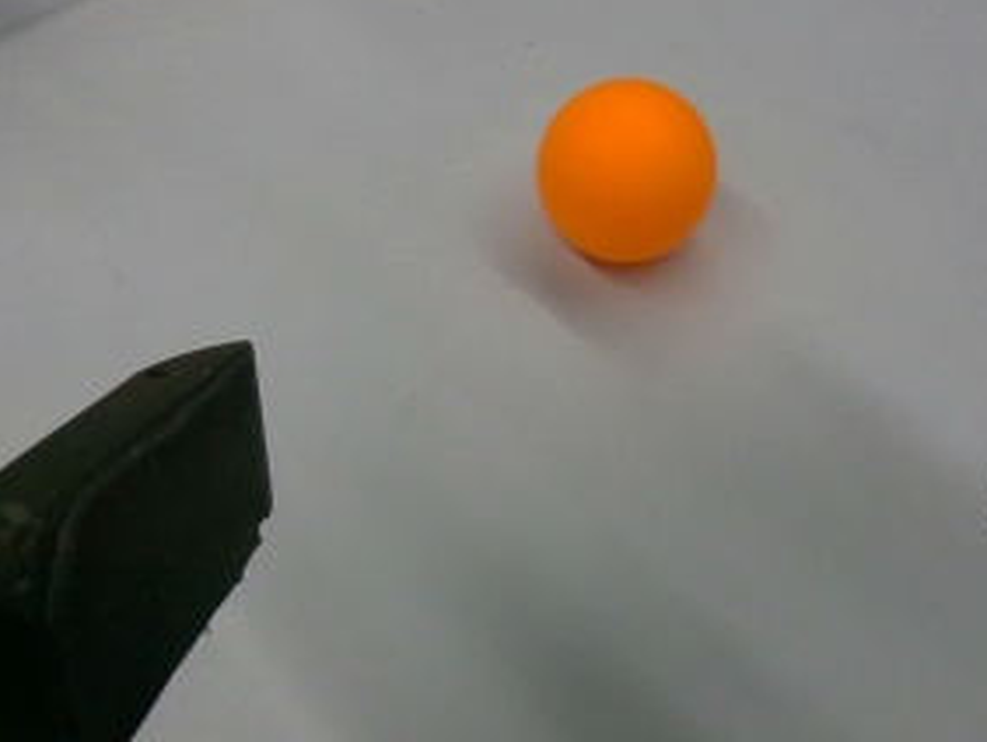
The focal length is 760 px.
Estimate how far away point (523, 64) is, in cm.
21.7
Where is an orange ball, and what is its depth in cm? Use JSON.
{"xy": [628, 141], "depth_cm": 15.2}
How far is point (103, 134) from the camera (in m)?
0.200
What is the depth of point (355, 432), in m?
0.159
